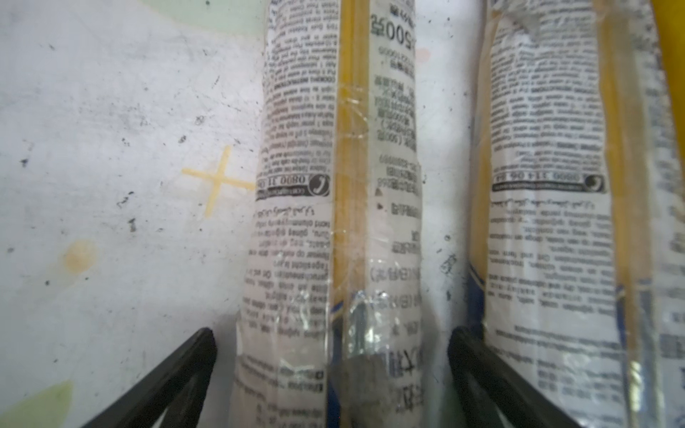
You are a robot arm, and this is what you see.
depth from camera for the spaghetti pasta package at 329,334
69 millimetres

